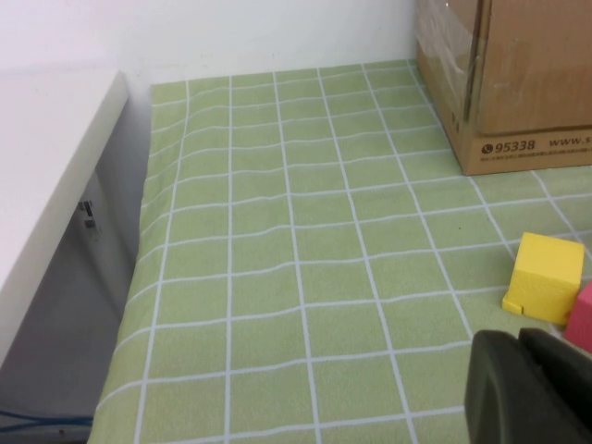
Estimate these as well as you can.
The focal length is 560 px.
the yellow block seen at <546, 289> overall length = 4.9 cm
